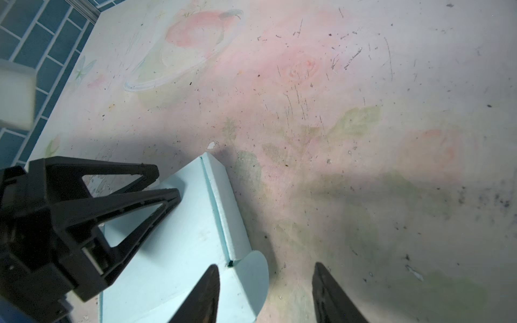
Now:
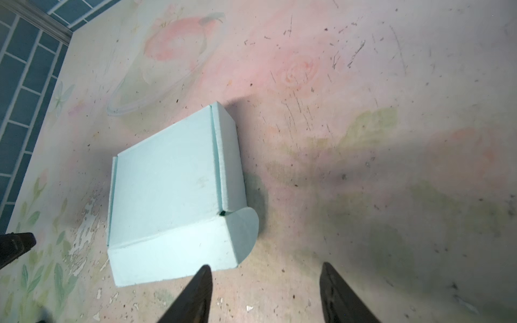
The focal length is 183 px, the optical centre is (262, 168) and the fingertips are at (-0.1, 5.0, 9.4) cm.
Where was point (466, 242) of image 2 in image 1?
[422, 223]
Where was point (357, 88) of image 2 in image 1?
[349, 87]
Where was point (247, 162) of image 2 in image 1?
[246, 142]
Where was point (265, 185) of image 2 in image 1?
[259, 163]
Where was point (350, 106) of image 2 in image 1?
[341, 102]
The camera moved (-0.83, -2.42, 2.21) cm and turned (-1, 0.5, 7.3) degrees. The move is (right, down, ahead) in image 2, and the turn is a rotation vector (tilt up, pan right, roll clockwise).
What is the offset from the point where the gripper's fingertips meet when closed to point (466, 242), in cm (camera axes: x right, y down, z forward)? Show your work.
Match in image 1: (422, 223)
Lens distortion: small
With the camera's turn undone = (422, 223) rotated by (1, -0.5, -7.3) degrees = (424, 199)
Parallax in y = 199 − 242 = -43 px
Pixels from centre = 199 − 168 = 31 px
Depth = (focal length × move down − pixels from centre × move ahead) ÷ parallax = (183 × (-2.42) − 31 × 2.21) ÷ (-43) = (-442.86 − 68.51) ÷ (-43) = -511.37 ÷ (-43) = 11.9 cm
Right of the camera ≈ 13.4 cm
Down from the camera ≈ 4.5 cm
Offset = (right, down, depth) − fingertips = (13.4, 4.5, 11.9) − (-0.1, 5.0, 9.4) = (13.5, -0.5, 2.5) cm
Between the fingers? no
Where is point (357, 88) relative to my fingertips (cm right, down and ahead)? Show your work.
Match in image 1: (349, 87)
Lens distortion: small
With the camera's turn undone = (349, 87) rotated by (1, -0.5, -7.3) degrees = (337, 73)
Parallax in x = 337 − 357 = -20 px
Pixels from centre = 337 − 262 = 75 px
Depth = (focal length × move right − pixels from centre × move ahead) ÷ parallax = (183 × (-0.83) − 75 × 2.21) ÷ (-20) = (-151.89 − 165.75) ÷ (-20) = -317.64 ÷ (-20) = 15.9 cm
Right of the camera ≈ 8.2 cm
Down from the camera ≈ -6.6 cm
Offset = (right, down, depth) − fingertips = (8.2, -6.6, 15.9) − (-0.1, 5.0, 9.4) = (8.3, -11.6, 6.5) cm
Between the fingers? no
